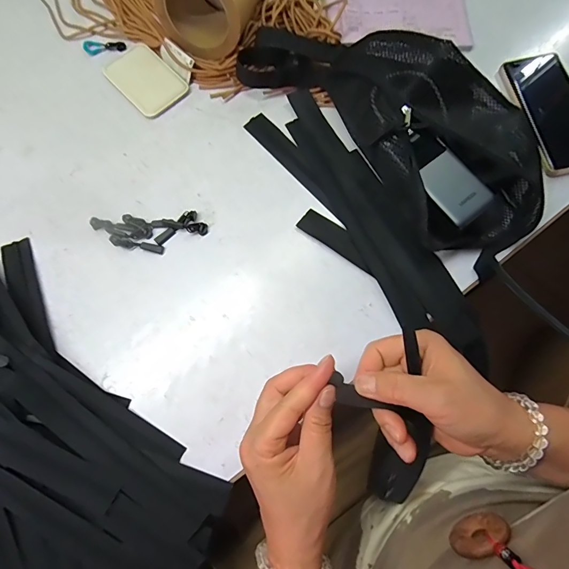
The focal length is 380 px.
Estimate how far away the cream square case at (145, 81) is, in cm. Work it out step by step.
Endpoints: (121, 55), (171, 106)
Real span ~ 9.1 cm
Apparent span = sqrt((171 - 121)**2 + (106 - 55)**2) = 71 px
Depth = focal length * real span / apparent span = 380 * 9.1 / 71 = 48.7 cm
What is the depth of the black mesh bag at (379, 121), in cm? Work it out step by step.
Endpoints: (264, 27), (512, 245)
Real span ~ 38.1 cm
Apparent span = sqrt((512 - 264)**2 + (245 - 27)**2) = 330 px
Depth = focal length * real span / apparent span = 380 * 38.1 / 330 = 43.9 cm
